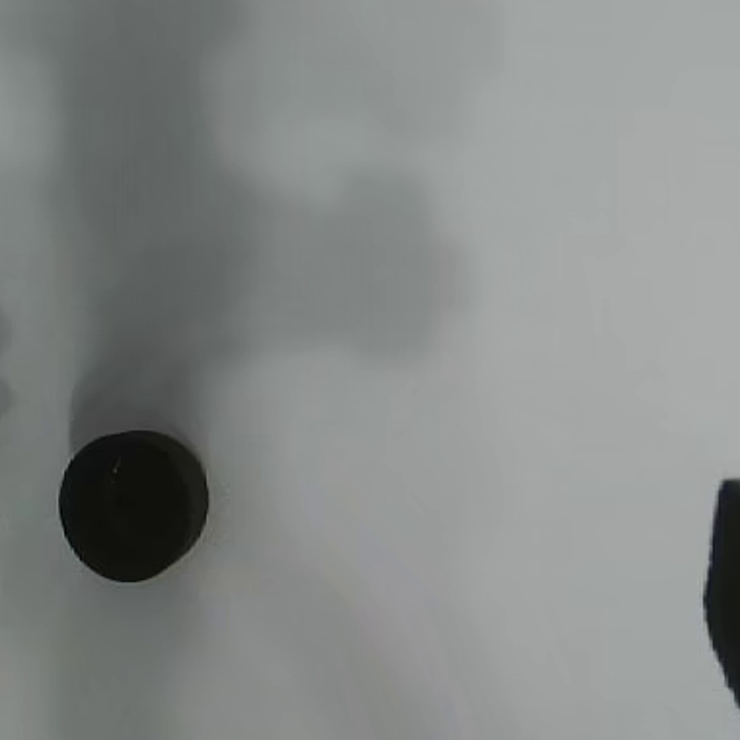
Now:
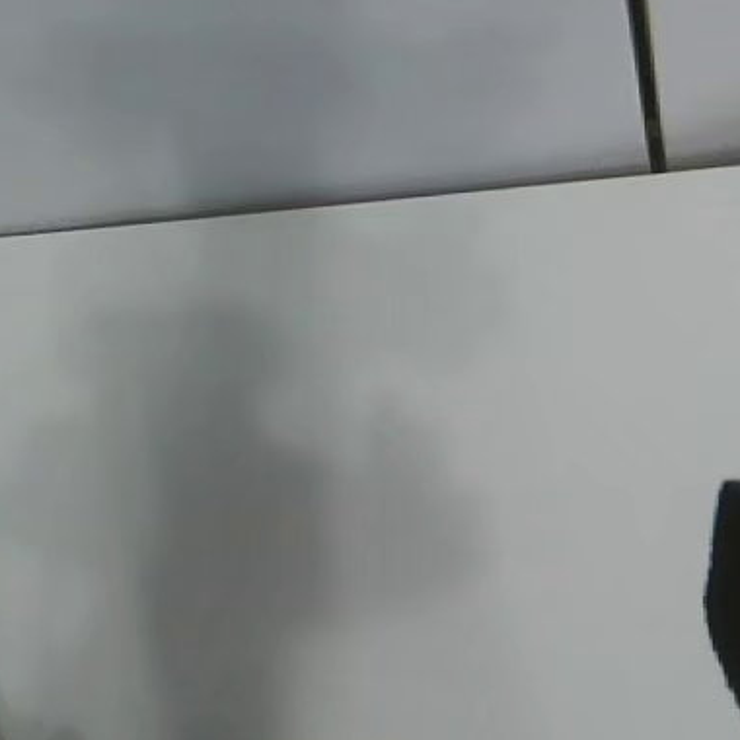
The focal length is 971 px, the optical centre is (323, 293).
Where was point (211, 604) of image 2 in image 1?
[162, 182]
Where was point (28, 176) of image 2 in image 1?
out of view
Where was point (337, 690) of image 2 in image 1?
[299, 266]
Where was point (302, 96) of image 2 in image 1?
out of view
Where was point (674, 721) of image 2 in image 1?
[653, 289]
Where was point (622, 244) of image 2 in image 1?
out of view
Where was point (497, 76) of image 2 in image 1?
out of view
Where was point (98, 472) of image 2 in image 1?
[25, 39]
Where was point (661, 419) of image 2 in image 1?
out of view
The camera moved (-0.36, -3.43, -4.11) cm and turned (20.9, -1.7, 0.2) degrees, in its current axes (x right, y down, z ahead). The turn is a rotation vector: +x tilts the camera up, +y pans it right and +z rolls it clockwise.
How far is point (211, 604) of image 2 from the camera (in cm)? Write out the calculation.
Match in image 1: (162, 182)
Lens distortion: small
With the camera's turn undone = (162, 182) rotated by (-20.9, 1.7, -0.2) degrees = (188, 542)
Parallax in y = 542 − 604 = -62 px
Pixels from centre = 542 − 293 = 249 px
Depth = (focal length × move down − pixels from centre × move ahead) / parallax = (971 × (-3.43) − 249 × (-4.11)) / (-62) = (-3330.53 − (-1023.39)) / (-62) = -2307.14 / (-62) = 37.2 cm
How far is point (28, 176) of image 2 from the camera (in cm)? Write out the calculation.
Match in image 1: out of view, so can't triangulate
Depth by eye ≈ 45.2 cm
